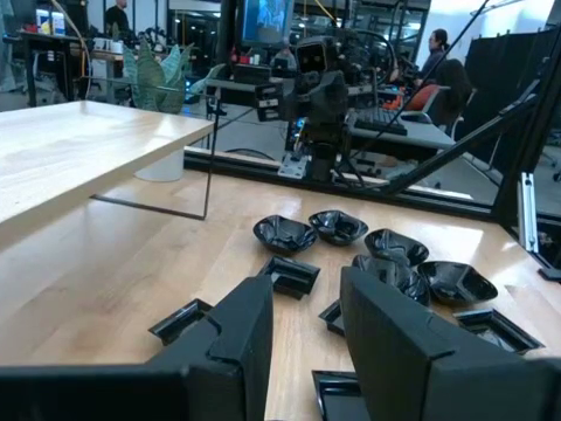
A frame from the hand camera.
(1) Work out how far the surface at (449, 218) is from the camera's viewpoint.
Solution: Its depth is about 72.6 centimeters.
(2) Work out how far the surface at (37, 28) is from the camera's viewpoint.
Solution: Its depth is about 328.3 centimeters.
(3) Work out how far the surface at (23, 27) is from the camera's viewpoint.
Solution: Its depth is about 324.8 centimeters.
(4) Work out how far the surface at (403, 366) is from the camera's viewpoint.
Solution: Its depth is about 6.8 centimeters.
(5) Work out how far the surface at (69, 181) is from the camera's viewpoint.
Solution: Its depth is about 25.4 centimeters.
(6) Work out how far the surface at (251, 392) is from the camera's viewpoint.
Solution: Its depth is about 6.9 centimeters.
